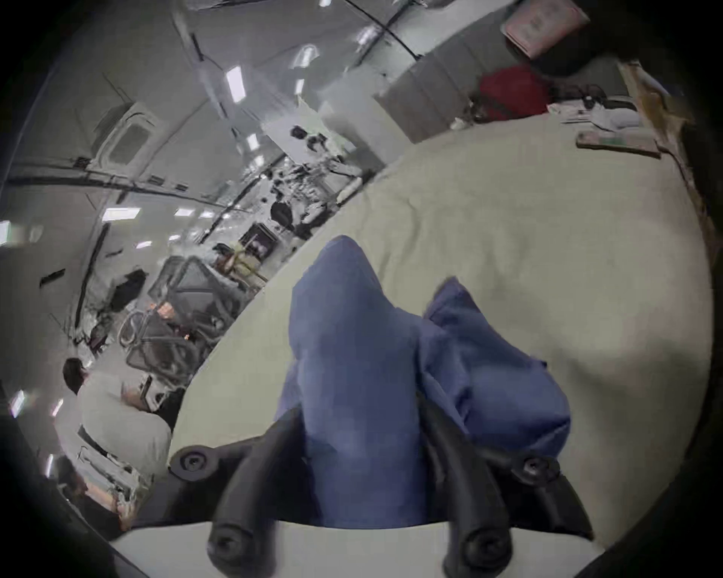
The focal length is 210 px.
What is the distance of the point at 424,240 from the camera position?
298mm

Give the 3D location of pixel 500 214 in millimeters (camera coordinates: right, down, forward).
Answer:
(173, -94, 223)

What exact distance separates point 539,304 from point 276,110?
6.658 m

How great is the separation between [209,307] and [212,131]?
6.731 metres

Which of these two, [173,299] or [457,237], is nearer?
[457,237]

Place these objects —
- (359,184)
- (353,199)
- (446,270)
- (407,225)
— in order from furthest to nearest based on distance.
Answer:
(359,184) → (353,199) → (407,225) → (446,270)

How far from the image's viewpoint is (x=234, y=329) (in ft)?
2.762

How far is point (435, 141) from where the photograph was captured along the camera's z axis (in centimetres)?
73.4

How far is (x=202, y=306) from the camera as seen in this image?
3.686 feet

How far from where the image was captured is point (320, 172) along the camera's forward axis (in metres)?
3.199

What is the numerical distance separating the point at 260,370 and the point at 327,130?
383.3 centimetres

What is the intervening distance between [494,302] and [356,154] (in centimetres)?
379.7

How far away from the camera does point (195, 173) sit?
16.860ft

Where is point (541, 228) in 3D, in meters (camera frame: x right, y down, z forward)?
(0.186, -0.063, 0.165)

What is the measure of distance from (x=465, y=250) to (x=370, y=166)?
358.7 centimetres

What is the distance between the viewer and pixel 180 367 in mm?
1194

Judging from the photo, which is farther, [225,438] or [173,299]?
[173,299]

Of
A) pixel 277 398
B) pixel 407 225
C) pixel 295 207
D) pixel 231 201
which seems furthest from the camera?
pixel 231 201

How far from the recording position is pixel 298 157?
4.854m

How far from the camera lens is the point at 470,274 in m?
0.201

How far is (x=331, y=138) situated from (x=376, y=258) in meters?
3.517

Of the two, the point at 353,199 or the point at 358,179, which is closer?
the point at 353,199

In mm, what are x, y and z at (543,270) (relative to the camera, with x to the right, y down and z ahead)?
(157, -17, 143)
